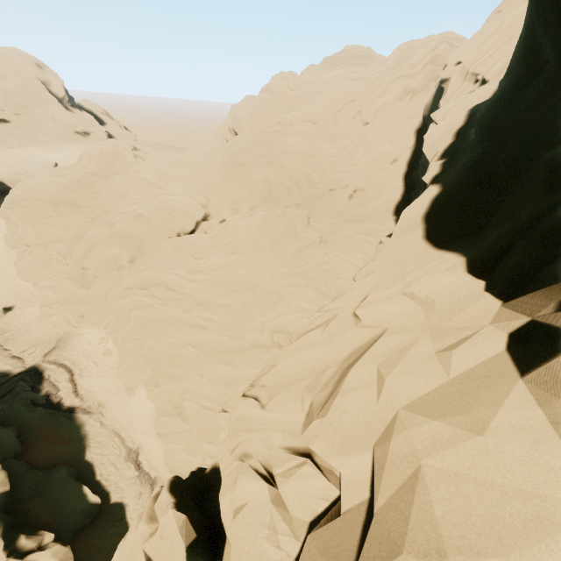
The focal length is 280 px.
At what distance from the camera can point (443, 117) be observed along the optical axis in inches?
387

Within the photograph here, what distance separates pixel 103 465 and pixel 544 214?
27.1 meters

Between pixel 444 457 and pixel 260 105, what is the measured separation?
121ft

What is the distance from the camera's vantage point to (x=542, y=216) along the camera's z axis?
4254 mm

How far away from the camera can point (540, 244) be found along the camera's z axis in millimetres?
4141

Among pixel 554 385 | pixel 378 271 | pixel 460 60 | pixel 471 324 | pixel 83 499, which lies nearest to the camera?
pixel 554 385

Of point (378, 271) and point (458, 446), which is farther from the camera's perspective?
point (378, 271)

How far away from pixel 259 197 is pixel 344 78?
49.4ft

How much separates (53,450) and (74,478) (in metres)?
3.24

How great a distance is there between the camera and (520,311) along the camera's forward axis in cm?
418

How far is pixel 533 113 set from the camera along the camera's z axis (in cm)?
470

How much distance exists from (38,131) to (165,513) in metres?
95.5

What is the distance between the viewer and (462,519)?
2.62 metres

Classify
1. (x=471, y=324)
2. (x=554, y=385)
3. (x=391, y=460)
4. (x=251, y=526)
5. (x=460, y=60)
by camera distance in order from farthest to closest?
(x=460, y=60), (x=471, y=324), (x=251, y=526), (x=391, y=460), (x=554, y=385)

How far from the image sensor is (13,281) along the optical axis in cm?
3603

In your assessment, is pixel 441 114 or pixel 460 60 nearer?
pixel 441 114

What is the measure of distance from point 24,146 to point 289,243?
267 feet

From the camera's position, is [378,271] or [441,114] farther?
[441,114]

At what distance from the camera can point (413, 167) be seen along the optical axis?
89.1ft

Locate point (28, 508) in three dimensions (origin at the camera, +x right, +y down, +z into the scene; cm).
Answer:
(-1509, 1367, 1680)

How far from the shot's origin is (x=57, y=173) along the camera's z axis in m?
37.2

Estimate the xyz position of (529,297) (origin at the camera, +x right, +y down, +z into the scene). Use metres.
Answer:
(3.54, 0.24, 3.99)

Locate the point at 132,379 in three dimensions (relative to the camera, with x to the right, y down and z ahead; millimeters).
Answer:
(-13098, 8823, 24875)
